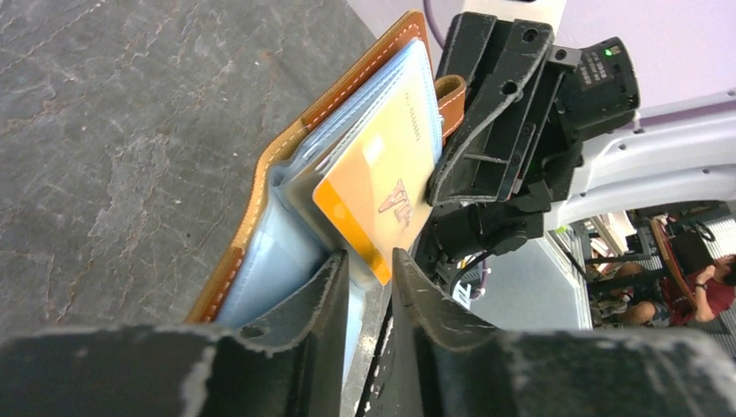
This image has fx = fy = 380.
1. Length of the straight line joining the spot at pixel (327, 146) and the spot at pixel (88, 370) (centimetres)? Answer in JSON.
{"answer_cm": 8.7}
2. camera to the spot at pixel (88, 370) distance pls
Answer in centimetres. Answer in JSON.
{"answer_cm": 3.2}
3. What's the camera depth reading for the spot at pixel (634, 171) (centimetres)? Answer in JSON.
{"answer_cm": 34.9}
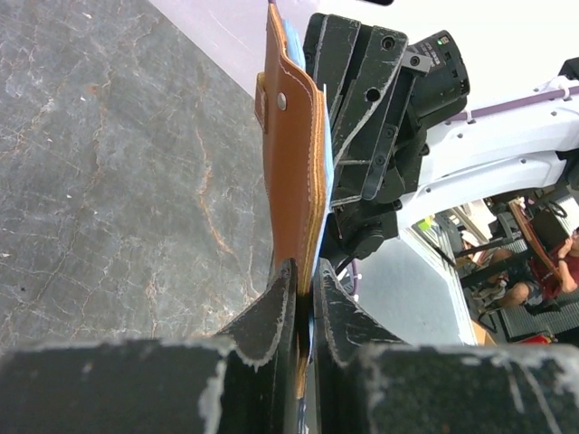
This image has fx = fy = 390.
4. Length of the straight line joining the spot at pixel (33, 88) and the spot at pixel (286, 139) (centimetres)? Answer in JSON.
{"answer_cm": 33.7}
5. camera to the spot at pixel (543, 411) distance pls
Answer in centimetres. Answer in JSON.
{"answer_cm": 2.9}
6. What's the camera depth reading for the spot at pixel (129, 317) (centimetres)? Answer in JSON.
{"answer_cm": 31.8}
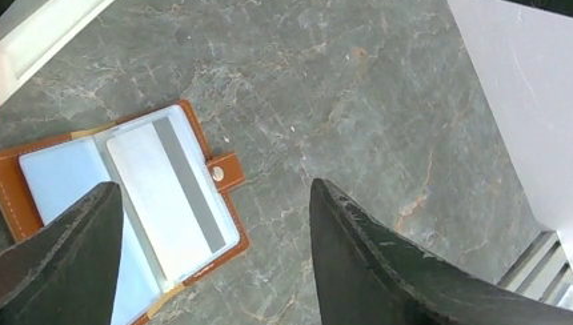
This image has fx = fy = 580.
7. Length of the straight line joining the spot at pixel (325, 291) and the spot at pixel (340, 155) (centimetres)? Answer in JSON.
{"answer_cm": 36.1}
8. camera to the spot at pixel (340, 155) distance pls
Answer in centimetres. Answer in JSON.
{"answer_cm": 48.4}
9. What's the camera depth reading for the spot at pixel (471, 265) (centimetres)? Answer in JSON.
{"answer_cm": 59.5}
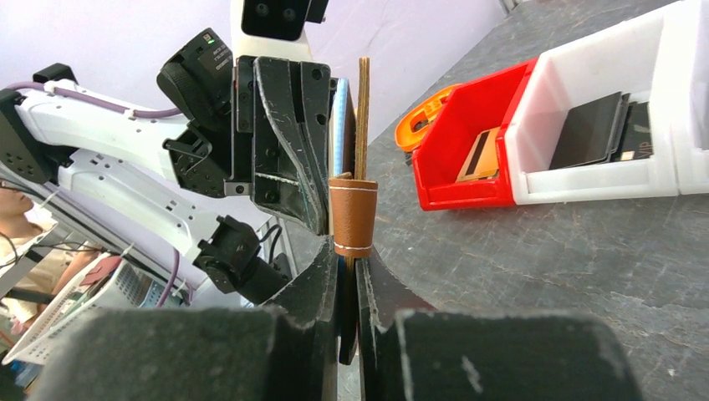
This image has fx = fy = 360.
10. Length of the straight line joining the spot at pixel (378, 177) and the spot at pixel (529, 239) (centimetres)? Answer in JSON.
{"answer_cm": 33.2}
11. camera to the spot at pixel (307, 191) distance pls
Answer in centimetres. Answer in JSON.
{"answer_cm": 20.5}
12. What's the camera depth reading for the spot at pixel (422, 201) (centimetres)? Answer in JSON.
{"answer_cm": 43.6}
